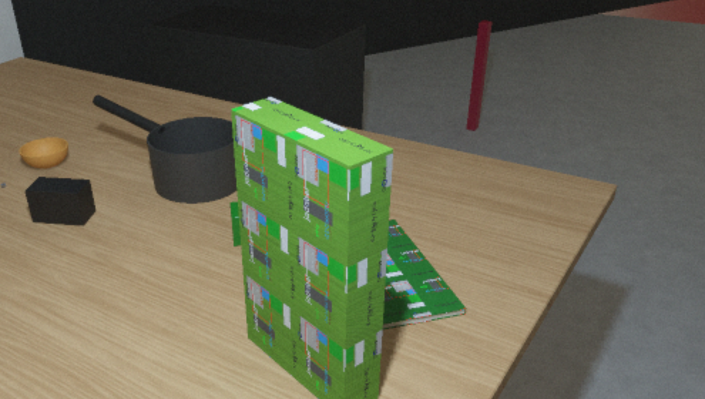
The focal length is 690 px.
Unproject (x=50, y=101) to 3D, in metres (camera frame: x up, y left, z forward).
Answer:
(0.243, 0.739, 1.627)

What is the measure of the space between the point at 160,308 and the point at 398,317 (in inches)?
12.75

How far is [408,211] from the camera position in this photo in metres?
1.175

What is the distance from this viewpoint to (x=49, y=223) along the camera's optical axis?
1.114 m

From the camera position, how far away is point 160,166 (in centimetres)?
116.8

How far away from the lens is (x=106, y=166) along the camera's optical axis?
1.315m

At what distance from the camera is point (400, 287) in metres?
0.968

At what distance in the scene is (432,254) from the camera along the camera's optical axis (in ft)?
3.483

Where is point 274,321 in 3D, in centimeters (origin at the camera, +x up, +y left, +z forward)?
(-14.4, 9.2, 80.4)

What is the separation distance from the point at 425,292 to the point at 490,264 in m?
0.136

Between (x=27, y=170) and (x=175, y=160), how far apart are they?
372mm

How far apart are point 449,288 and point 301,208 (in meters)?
0.356

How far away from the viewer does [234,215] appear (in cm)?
104.8

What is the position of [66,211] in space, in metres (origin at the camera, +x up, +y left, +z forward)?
(-0.019, 0.476, 1.100)

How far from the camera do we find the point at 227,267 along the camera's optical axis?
3.333ft

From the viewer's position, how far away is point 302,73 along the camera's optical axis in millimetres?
2260
